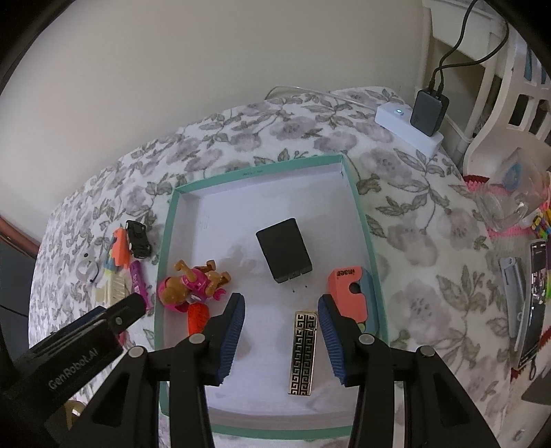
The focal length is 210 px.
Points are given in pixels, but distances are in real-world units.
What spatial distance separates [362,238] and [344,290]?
62 millimetres

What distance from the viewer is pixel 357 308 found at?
6.83 inches

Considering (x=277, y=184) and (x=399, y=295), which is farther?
(x=277, y=184)

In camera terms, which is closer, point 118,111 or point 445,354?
point 445,354

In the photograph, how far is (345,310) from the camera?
17.4cm

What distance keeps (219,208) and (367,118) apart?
0.290 m

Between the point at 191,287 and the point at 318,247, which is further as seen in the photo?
the point at 318,247

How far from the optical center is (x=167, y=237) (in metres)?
0.244

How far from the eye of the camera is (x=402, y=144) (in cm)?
26.5

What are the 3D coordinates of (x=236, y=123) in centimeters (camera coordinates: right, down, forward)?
(-8.2, -22.8, 35.3)

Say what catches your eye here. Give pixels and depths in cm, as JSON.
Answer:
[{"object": "teal-rimmed white box", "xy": [361, 221], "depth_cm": 20.5}, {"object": "power strip", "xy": [406, 115], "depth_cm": 25.3}, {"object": "orange clip", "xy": [346, 288], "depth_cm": 18.2}, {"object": "black charger", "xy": [283, 249], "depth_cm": 20.1}, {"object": "gold patterned lighter", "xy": [303, 351], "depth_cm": 17.1}]

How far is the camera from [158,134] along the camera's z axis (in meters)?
0.427

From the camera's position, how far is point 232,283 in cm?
22.7

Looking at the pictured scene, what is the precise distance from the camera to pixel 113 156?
44.1 centimetres

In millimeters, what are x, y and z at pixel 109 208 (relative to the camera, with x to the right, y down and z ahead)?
(-366, -75, 344)

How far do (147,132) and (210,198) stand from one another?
35.4cm

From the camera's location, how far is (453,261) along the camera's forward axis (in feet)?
0.611

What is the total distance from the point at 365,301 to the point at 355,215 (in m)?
0.099
